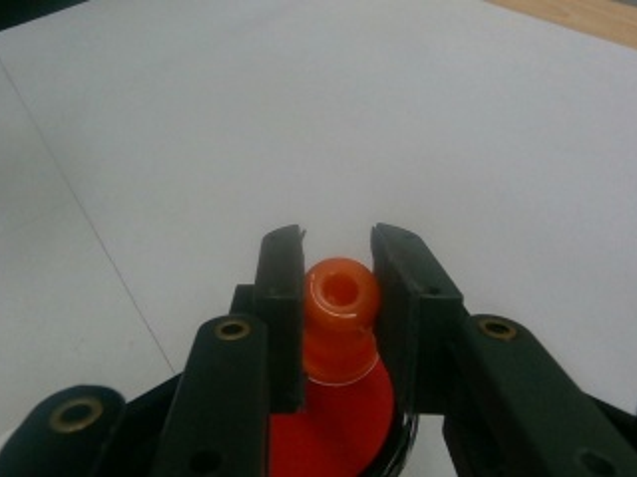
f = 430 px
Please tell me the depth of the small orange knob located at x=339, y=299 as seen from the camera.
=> approximately 3.7 inches
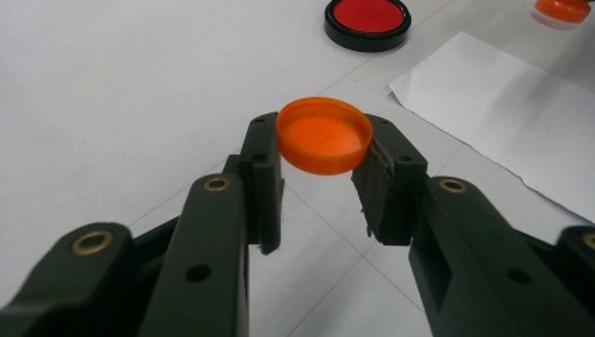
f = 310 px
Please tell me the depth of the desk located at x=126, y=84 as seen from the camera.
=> approximately 8.4 inches
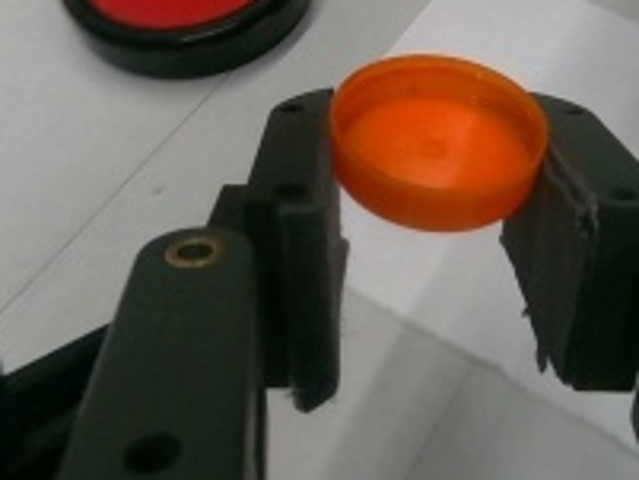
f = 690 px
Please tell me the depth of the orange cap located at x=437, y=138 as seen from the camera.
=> approximately 3.0 inches
